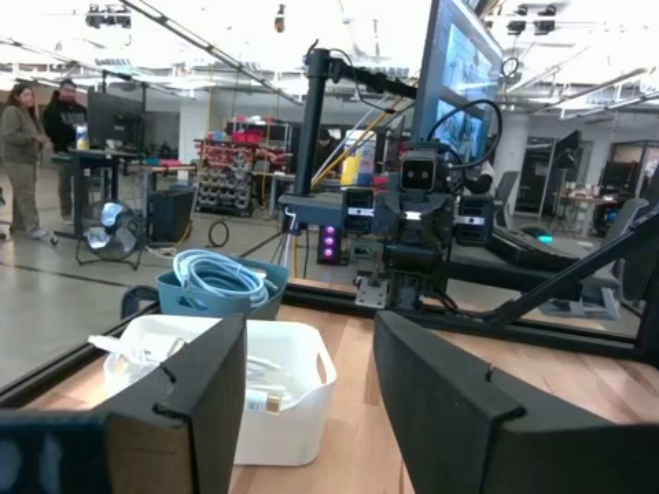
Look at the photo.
How much approach distance remains between the fingertips and the white bin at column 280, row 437?
A) 0.09m
B) 0.87m
C) 0.41m
D) 0.20m
D
To line the hand up with the white bin, how far left or right, and how far up or down?
A) 0.00m left, then 0.22m down
B) 0.00m left, then 0.22m up
A
